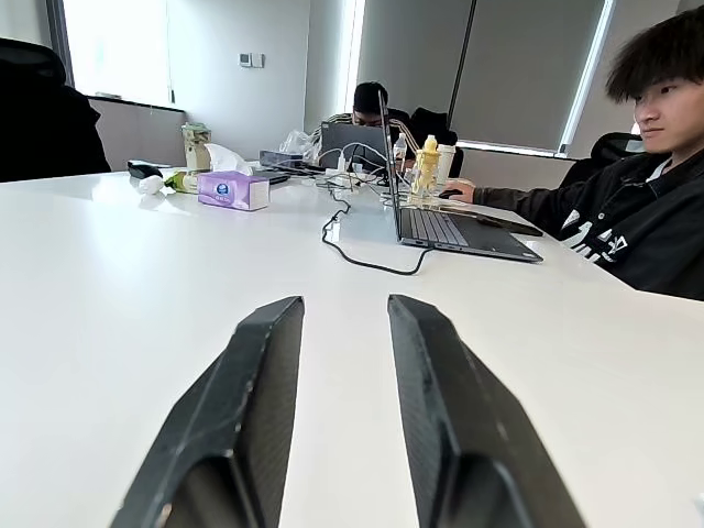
Estimate depth: the tissue box at 233,193.
72.8 cm

Point 565,267 — depth?
66.2 cm

Which is the closer of the two, point 463,373 or point 8,502?
Point 463,373

How far back from the lens is point 408,264?
53.7 cm

